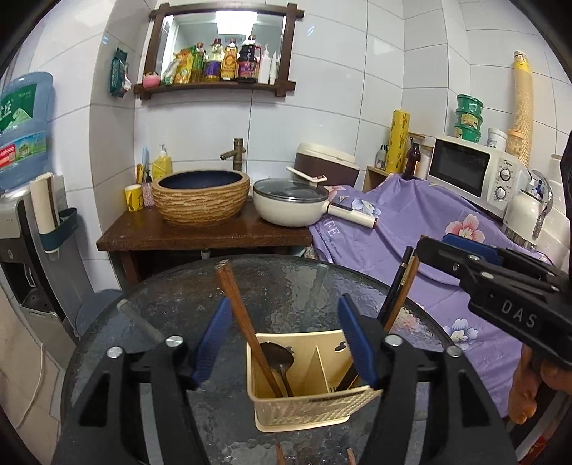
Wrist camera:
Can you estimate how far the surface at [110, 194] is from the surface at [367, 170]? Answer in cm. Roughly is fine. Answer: 135cm
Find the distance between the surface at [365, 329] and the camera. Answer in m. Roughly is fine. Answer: 0.09m
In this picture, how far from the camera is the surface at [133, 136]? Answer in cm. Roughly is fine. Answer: 82cm
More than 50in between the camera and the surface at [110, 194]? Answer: no
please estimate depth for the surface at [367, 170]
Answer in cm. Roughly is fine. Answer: 122cm
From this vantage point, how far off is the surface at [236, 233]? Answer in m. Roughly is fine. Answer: 0.72m
